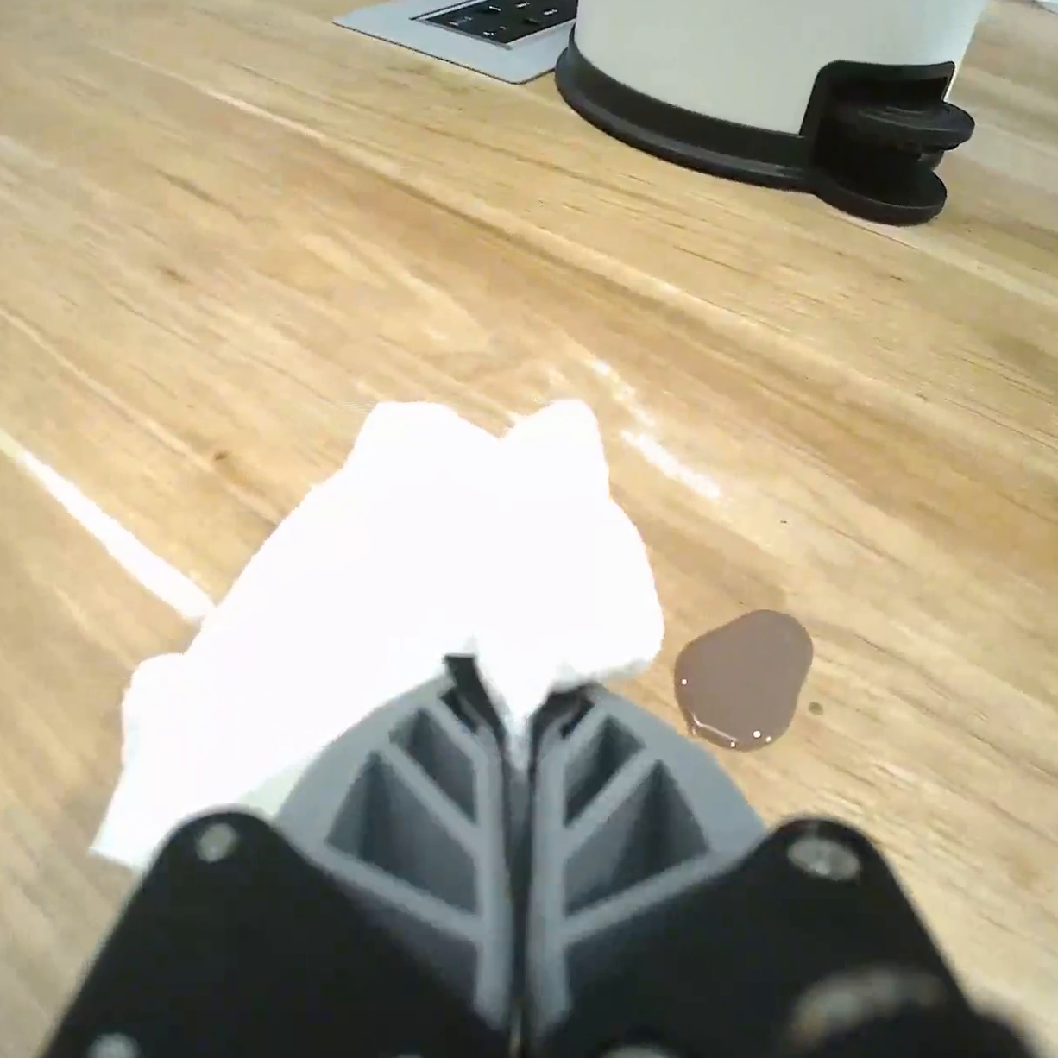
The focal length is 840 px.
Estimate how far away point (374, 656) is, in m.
0.11
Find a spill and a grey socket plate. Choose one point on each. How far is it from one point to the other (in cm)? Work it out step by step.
Spill: at (738, 680), depth ≈ 16.6 cm
Grey socket plate: at (393, 20), depth ≈ 42.4 cm
Offset across the image ≈ 29.3 cm
Depth offset = 42.4 - 16.6 = 25.8 cm
Distance = sqrt(offset across the image^2 + depth offset^2) = sqrt(29.3^2 + 25.8^2) = 39.0 cm
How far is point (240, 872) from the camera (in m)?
0.07
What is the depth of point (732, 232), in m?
0.29
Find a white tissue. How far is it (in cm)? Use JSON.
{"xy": [454, 538], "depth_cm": 12.1}
